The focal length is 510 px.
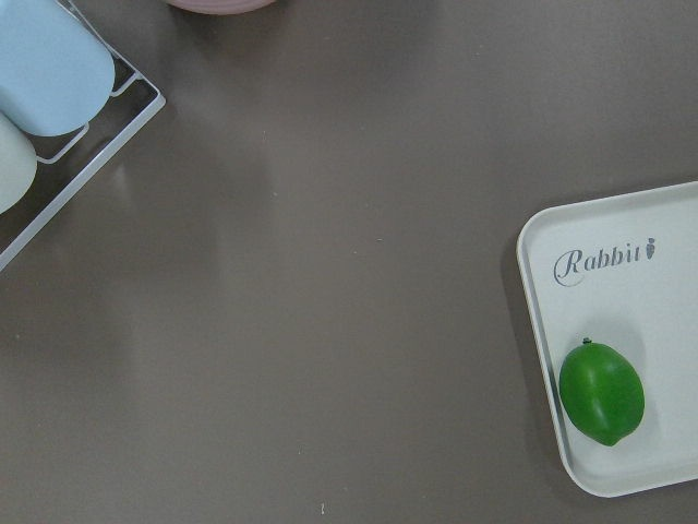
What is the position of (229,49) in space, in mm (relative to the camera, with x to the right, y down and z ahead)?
(-99, -177, 417)

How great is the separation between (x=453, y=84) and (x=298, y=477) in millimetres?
335

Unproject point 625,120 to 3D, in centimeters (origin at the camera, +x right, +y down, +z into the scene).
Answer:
(22.9, -12.0, 42.0)

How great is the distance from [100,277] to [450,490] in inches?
12.33

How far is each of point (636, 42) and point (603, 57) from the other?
33 millimetres

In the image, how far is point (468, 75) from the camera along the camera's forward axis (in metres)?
0.421

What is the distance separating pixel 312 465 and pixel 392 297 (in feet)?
0.461

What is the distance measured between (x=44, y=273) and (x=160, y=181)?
114 mm

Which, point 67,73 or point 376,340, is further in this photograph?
point 376,340

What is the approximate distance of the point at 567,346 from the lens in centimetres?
39.6

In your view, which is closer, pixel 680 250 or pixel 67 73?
pixel 67 73

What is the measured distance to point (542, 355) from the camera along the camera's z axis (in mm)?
383

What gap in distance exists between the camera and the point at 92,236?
0.396 meters

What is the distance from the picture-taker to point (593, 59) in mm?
426

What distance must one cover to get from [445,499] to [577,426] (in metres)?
0.111

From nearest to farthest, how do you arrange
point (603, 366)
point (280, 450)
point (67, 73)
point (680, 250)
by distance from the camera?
point (67, 73) < point (603, 366) < point (280, 450) < point (680, 250)

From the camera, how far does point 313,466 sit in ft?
1.252

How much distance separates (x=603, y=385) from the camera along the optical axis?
1.154 ft

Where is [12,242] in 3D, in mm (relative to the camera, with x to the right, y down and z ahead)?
(-258, -17, 387)

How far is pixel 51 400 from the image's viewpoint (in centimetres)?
38.1

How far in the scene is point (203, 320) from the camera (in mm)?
391

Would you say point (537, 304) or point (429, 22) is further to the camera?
point (429, 22)

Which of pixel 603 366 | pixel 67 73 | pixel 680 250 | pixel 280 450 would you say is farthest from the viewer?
pixel 680 250
